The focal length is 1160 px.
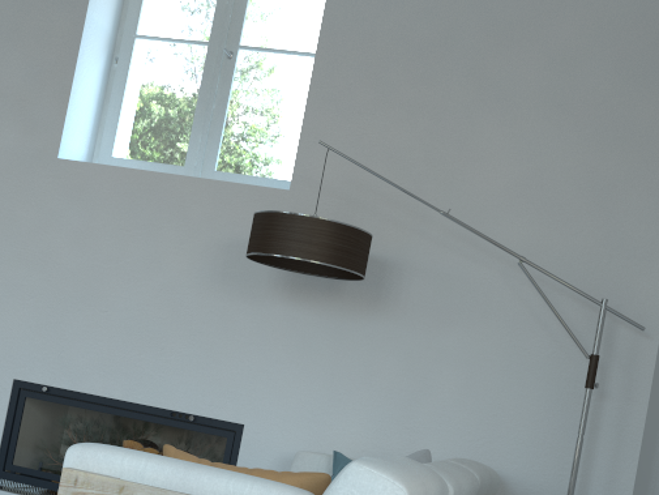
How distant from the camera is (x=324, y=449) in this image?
4766 mm

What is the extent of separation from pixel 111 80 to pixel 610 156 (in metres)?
2.43

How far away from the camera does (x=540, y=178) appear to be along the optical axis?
4751 mm

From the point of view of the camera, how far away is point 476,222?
4.78 m

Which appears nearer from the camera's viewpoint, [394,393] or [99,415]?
[394,393]

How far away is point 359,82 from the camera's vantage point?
197 inches

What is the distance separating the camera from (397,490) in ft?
8.07

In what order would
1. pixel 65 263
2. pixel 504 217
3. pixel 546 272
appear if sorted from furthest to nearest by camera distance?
pixel 65 263 > pixel 504 217 > pixel 546 272

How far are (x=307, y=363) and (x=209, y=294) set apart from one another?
0.54 metres

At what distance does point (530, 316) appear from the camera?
4660 mm

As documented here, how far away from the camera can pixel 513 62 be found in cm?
487

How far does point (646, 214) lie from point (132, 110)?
2464 mm

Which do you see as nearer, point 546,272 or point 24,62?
point 546,272

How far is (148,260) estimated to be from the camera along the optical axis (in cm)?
511

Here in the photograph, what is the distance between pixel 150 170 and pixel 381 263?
4.37ft

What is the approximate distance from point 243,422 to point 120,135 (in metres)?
1.60

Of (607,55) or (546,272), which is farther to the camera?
(607,55)

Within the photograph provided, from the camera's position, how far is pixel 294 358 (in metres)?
4.87

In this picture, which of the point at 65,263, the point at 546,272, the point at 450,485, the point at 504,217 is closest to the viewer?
the point at 450,485

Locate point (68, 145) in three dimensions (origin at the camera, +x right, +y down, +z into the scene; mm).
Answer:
(-1206, -467, 5382)

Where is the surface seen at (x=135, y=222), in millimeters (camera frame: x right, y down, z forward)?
(-864, -108, 5154)

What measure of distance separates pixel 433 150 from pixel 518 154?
351 millimetres

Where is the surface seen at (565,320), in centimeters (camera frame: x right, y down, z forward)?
(94, 29, 463)
